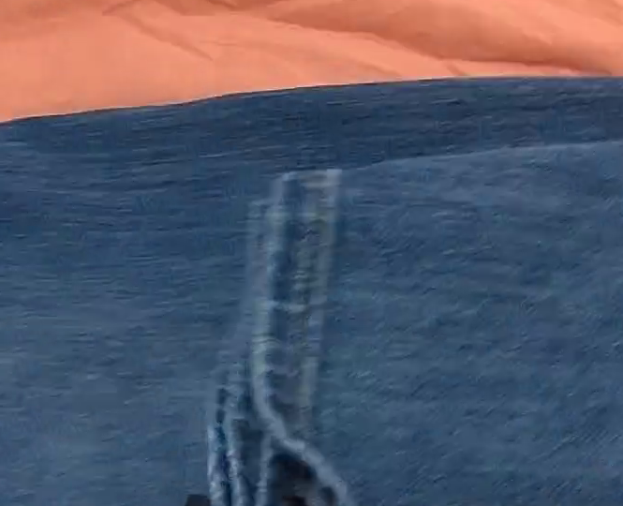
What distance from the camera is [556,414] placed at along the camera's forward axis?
0.144 m

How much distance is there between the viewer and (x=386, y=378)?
15.9 centimetres

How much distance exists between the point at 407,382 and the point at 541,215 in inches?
2.16

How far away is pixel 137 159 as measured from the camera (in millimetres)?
223

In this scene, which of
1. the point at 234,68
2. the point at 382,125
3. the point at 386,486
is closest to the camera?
the point at 386,486

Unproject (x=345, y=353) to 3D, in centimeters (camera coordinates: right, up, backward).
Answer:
(0.8, -2.4, -16.5)

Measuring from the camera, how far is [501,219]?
17.1 centimetres

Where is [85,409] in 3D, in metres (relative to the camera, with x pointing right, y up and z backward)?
(-0.063, -0.043, -0.183)

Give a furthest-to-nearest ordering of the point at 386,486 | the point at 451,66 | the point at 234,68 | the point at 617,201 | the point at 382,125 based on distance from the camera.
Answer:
the point at 234,68
the point at 451,66
the point at 382,125
the point at 617,201
the point at 386,486

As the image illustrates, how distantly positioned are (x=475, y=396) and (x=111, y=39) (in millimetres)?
249

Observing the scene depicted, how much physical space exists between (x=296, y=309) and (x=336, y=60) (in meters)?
0.125

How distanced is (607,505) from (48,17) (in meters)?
0.339

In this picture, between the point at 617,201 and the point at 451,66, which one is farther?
the point at 451,66

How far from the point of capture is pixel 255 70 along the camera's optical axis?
0.901 feet

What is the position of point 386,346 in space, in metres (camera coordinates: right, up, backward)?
(0.018, -0.022, -0.163)

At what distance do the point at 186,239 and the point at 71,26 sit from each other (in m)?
0.188

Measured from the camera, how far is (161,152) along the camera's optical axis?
22.0 cm

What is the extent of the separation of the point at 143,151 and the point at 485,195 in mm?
112

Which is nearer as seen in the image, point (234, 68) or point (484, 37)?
point (484, 37)

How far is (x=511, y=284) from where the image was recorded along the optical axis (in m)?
0.163

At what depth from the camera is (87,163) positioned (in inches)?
8.99

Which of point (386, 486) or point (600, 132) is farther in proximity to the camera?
point (600, 132)

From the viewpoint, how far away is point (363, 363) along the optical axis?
163 mm
